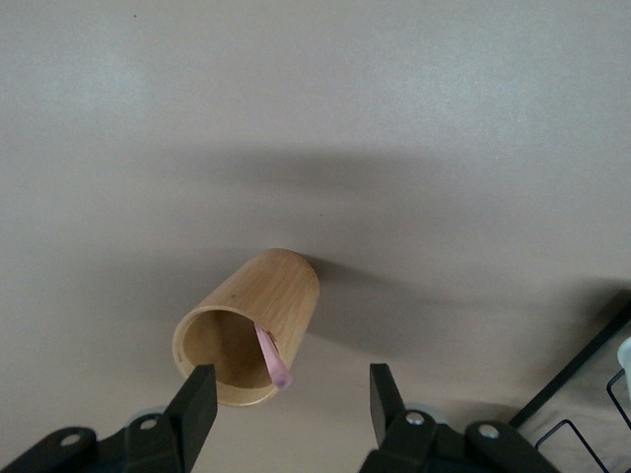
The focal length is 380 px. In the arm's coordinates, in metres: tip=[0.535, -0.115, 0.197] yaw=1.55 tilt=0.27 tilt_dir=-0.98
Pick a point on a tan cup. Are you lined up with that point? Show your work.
Tan cup: at (272, 291)
Spot straight below the gripper: (350, 246)
Gap right in the image ~ -0.049 m
Gap up in the image ~ -0.014 m
Image right, in the arm's axes = (cos(yaw), sin(yaw)) = (cos(1.55), sin(1.55)) = (0.021, 1.000)
Image up, in the arm's axes = (-sin(yaw), cos(yaw)) = (-1.000, 0.021)
Move = gap right * image right + gap up * image up = -0.049 * (0.021, 1.000) + (-0.014) * (-1.000, 0.021) = (0.013, -0.049) m
Target = tip + move = (0.535, -0.115) + (0.013, -0.049) = (0.548, -0.164) m
Distance to move = sqrt(0.013**2 + (-0.049)**2) = 0.051 m
Lined up (within 0.02 m)? 0.051 >= 0.02, so no
